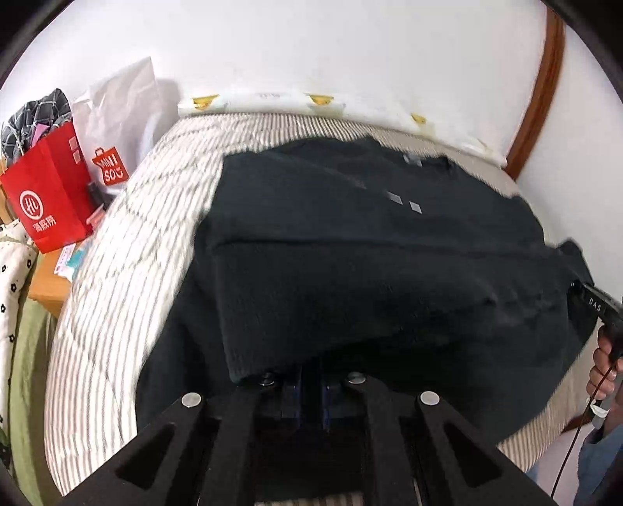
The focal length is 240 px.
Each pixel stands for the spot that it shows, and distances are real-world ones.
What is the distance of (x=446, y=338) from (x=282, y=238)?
144mm

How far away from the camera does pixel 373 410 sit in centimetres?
6.4

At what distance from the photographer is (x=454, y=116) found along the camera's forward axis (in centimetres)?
47.0

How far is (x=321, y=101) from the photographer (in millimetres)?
421

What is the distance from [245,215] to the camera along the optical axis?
185 mm

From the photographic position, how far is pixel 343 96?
0.443m

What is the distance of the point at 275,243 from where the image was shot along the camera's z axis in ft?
0.569

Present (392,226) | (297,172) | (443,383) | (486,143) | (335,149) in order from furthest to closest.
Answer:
(486,143) → (335,149) → (297,172) → (392,226) → (443,383)

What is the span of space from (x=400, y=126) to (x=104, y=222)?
0.594m

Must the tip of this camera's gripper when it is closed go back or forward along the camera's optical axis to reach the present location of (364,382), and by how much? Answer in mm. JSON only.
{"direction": "back", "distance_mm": 51}

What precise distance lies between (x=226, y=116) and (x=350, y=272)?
16.90 inches

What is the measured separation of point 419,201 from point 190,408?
0.287m

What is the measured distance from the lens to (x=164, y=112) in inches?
14.45

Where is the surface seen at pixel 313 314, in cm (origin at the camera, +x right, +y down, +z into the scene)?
(0.4, 2.6, 14.0)

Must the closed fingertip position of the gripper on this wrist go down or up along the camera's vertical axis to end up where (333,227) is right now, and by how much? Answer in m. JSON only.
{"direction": "up", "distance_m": 0.069}

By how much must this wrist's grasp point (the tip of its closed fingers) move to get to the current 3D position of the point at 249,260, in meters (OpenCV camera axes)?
(-0.039, -0.041, 0.027)

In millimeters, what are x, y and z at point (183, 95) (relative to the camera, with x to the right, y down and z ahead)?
(-282, -398, 386)

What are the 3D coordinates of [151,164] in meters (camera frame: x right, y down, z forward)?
(-0.228, -0.154, 0.271)

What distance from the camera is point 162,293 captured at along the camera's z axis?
161 mm

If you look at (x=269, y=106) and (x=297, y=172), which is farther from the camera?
(x=269, y=106)

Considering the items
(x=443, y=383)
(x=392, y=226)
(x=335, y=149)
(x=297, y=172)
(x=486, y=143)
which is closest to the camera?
(x=443, y=383)

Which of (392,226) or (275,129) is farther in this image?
(275,129)

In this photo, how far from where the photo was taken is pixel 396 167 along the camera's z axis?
0.992 ft

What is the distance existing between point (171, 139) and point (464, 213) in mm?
473

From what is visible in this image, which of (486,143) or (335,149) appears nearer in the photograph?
(335,149)

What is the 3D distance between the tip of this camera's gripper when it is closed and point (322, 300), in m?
0.025

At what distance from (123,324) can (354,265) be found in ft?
0.590
